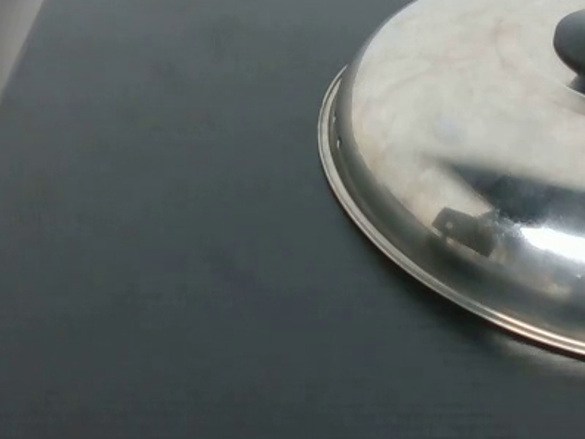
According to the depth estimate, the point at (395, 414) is 23.8 cm from the camera.
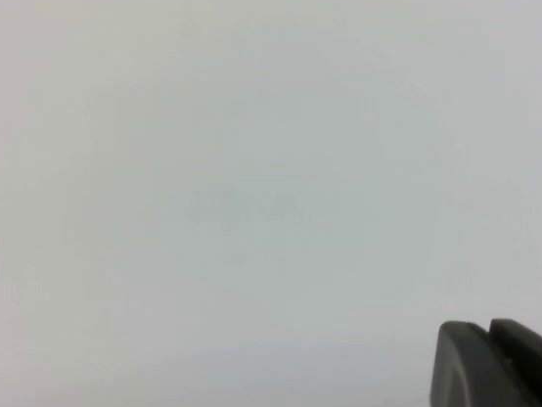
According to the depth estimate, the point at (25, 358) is 43.4 cm from the camera.
